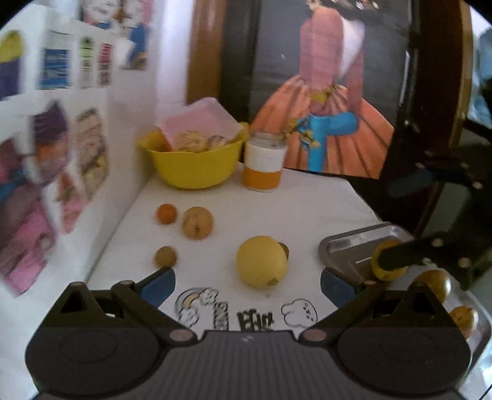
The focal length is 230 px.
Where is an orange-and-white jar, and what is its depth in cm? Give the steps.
Position in the image: (266, 163)
Edge pixels: (260, 190), (267, 133)
Span in the image = √((267 − 260)² + (190 − 133)²) = 57 px
Physical span ≈ 11.3 cm
Depth = focal length × physical span / span in the image = 230 × 11.3 / 57 = 45.6 cm
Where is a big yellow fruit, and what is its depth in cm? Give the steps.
Position in the image: (262, 262)
Edge pixels: (261, 289), (262, 235)
Span in the image = √((262 − 261)² + (289 − 235)²) = 54 px
Physical span ≈ 5.9 cm
Depth = focal length × physical span / span in the image = 230 × 5.9 / 54 = 25.1 cm
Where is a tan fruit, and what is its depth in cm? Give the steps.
Position in the image: (197, 222)
Edge pixels: (197, 206), (197, 240)
Span in the image = 240 − 206 = 34 px
Physical span ≈ 4.6 cm
Depth = focal length × physical span / span in the image = 230 × 4.6 / 34 = 31.1 cm
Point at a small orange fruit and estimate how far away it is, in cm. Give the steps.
Position in the image: (167, 214)
Edge pixels: (166, 203), (166, 224)
Span in the image = 224 − 203 = 21 px
Physical span ≈ 3.2 cm
Depth = focal length × physical span / span in the image = 230 × 3.2 / 21 = 35.0 cm
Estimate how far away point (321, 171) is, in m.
0.83
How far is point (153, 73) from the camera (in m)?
0.39
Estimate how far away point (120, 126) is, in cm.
29.3
